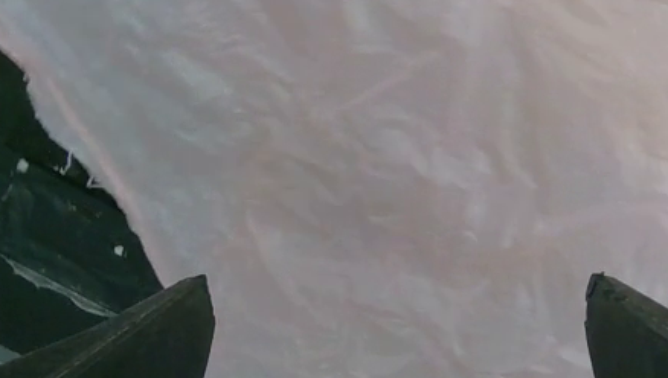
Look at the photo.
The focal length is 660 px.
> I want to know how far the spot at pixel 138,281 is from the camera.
~441 millimetres
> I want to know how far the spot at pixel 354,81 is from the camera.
~246 millimetres
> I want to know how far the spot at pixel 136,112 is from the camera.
~279 millimetres
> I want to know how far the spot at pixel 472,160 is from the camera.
~236 millimetres
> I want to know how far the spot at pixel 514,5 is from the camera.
~216 millimetres
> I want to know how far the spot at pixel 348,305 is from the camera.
~269 millimetres
